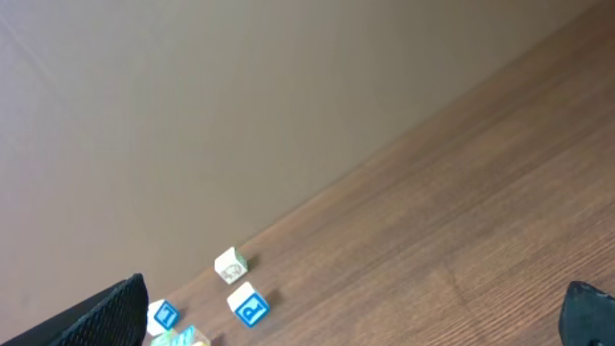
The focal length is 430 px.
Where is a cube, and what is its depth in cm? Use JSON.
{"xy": [247, 304], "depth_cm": 45.1}
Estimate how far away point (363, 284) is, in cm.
41.1
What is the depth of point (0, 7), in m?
0.51
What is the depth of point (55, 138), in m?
0.56
